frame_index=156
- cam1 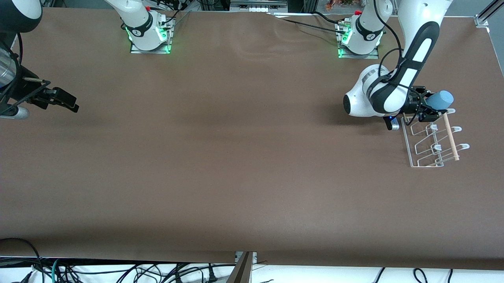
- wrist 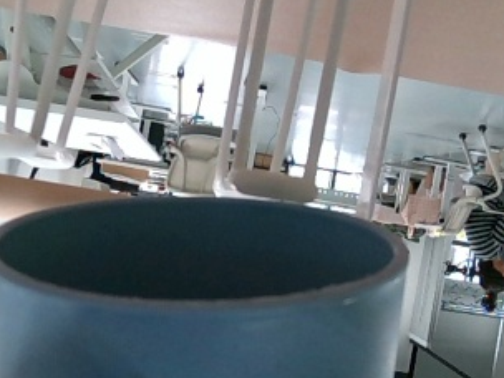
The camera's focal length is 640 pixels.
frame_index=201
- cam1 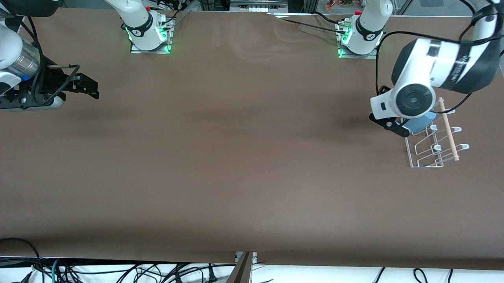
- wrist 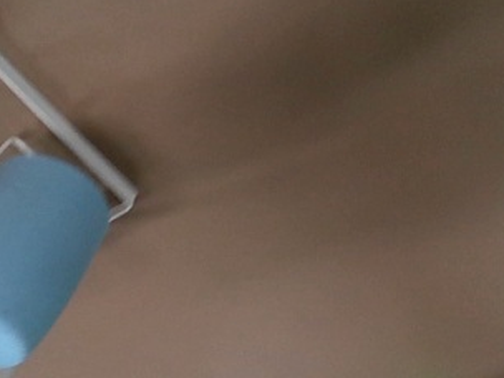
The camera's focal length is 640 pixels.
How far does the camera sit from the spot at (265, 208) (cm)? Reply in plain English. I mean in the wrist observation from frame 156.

The spot at (265, 208) sits about 14.0 cm away.

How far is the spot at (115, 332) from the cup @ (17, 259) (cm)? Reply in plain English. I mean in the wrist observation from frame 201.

Around 25.2 cm.

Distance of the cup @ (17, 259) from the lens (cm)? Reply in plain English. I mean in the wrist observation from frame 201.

Around 32.4 cm.

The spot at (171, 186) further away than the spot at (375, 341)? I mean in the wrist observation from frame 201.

no

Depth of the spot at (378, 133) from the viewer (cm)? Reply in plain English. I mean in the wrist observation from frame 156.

About 19.8 cm.

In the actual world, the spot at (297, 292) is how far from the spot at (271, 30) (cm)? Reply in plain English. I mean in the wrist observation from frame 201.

That's roughly 21.7 cm.

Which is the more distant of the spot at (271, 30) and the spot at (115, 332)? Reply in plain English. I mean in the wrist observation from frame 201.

It's the spot at (115, 332).

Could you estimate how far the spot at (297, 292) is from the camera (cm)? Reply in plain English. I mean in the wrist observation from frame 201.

I'd say 50.3 cm.

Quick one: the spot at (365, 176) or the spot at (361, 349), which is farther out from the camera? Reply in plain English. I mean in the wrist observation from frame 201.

My answer is the spot at (361, 349).

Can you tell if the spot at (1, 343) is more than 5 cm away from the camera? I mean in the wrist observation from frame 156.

yes

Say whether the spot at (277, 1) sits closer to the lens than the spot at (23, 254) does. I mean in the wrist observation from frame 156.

no

